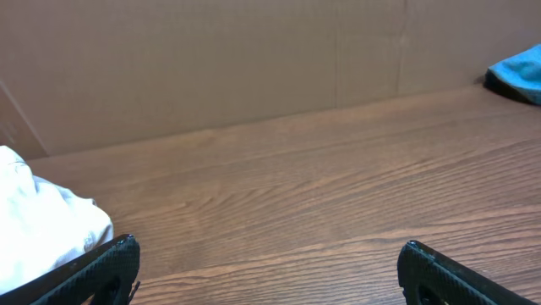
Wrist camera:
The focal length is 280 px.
**Give the lateral move that would center the gripper on the white garment at (55, 224). In cm, please. Tell me briefly.**
Approximately 20.4 cm left.

**Forward gap along the gripper's pointing direction between gripper tips and the white garment at (55, 224) (cm)? Answer in a sentence.**
That'd be 13.0 cm.

